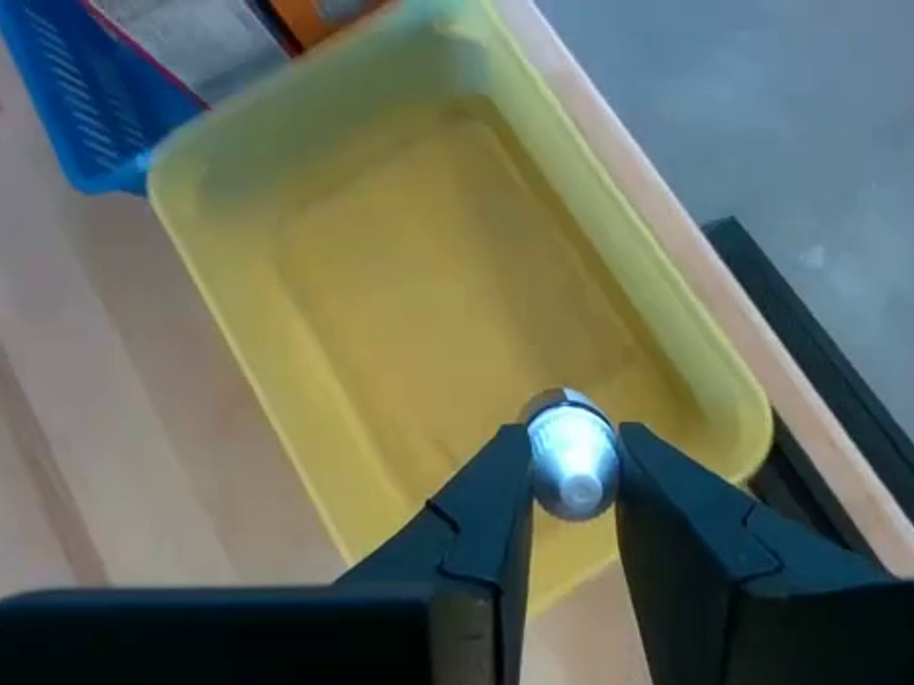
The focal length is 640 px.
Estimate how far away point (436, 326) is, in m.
0.26
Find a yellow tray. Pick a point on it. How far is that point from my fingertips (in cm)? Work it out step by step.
Where the fingertips would meet: at (587, 460), depth ≈ 10.9 cm
Yellow tray: at (434, 273), depth ≈ 26.3 cm
Forward = object depth − fingertip depth = 26.3 − 10.9 = 15.4 cm
Right of the fingertips ≈ -4.8 cm
Down from the fingertips ≈ -5.0 cm
Total distance = √(forward² + right² + down²) = √(15.4² + (-4.8)² + (-5.0)²) = 16.9 cm
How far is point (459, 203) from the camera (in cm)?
26.7
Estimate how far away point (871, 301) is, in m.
1.06
